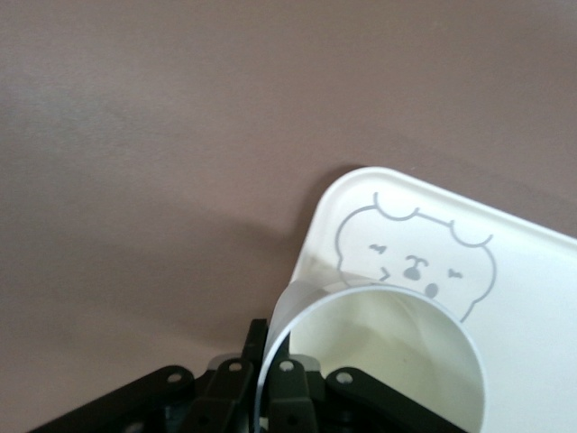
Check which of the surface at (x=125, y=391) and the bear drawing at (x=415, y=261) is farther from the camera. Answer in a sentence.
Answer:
Comparing the bear drawing at (x=415, y=261) and the surface at (x=125, y=391), the more distant object is the bear drawing at (x=415, y=261).
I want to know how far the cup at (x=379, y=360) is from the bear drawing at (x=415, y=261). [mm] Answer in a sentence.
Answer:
Taking depth into account, the cup at (x=379, y=360) and the bear drawing at (x=415, y=261) are 60 mm apart.
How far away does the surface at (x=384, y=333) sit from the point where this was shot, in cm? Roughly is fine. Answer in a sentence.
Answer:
From the lens, the surface at (x=384, y=333) is about 19 cm away.
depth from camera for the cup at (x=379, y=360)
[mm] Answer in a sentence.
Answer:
In this image, the depth of the cup at (x=379, y=360) is roughly 185 mm.
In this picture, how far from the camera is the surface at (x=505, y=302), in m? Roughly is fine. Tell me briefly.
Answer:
The surface at (x=505, y=302) is at a depth of 0.21 m.
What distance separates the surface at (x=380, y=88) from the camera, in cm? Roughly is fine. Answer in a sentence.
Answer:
From the viewpoint of this photo, the surface at (x=380, y=88) is 20 cm away.
